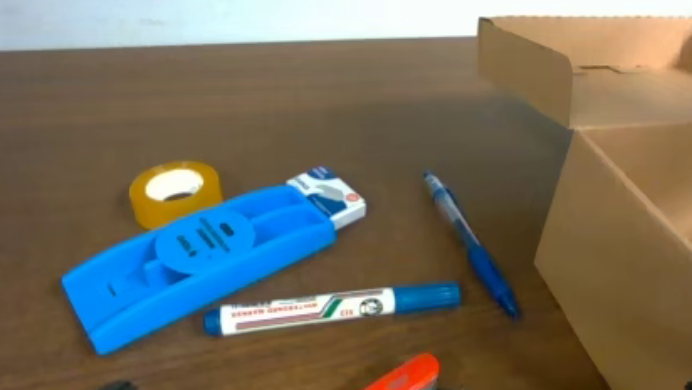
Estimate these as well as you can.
* **viewer distance to the point at x=276, y=279 (millimetres):** 332
* **real distance the point at x=17, y=333 to the point at x=623, y=179 (millimetres):** 318
* **nearer of the point at x=623, y=179 and the point at x=499, y=147:** point at x=623, y=179
* **camera range gap the point at x=449, y=98 over the point at x=17, y=333 (millimetres):** 215
